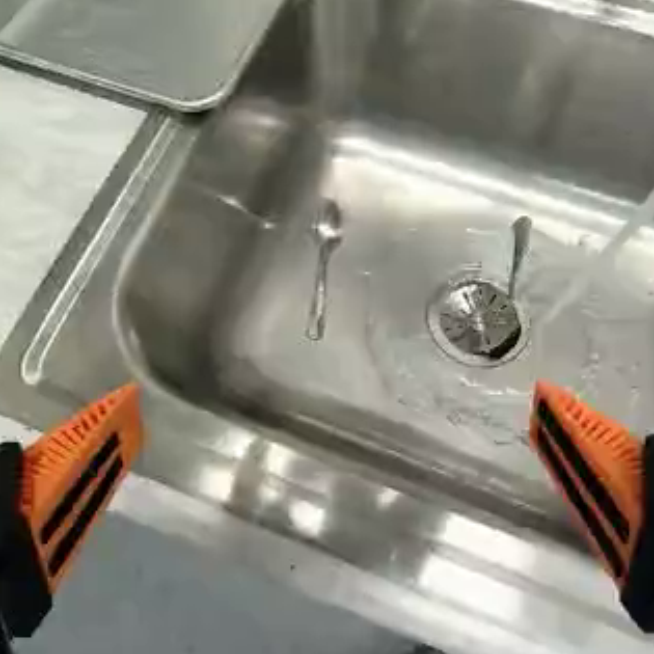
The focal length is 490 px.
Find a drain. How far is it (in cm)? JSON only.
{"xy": [472, 314], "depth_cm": 54.4}
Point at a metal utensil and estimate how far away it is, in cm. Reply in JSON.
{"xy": [324, 229], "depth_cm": 56.1}
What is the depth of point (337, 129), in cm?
57.7
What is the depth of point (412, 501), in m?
0.28
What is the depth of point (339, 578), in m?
0.26
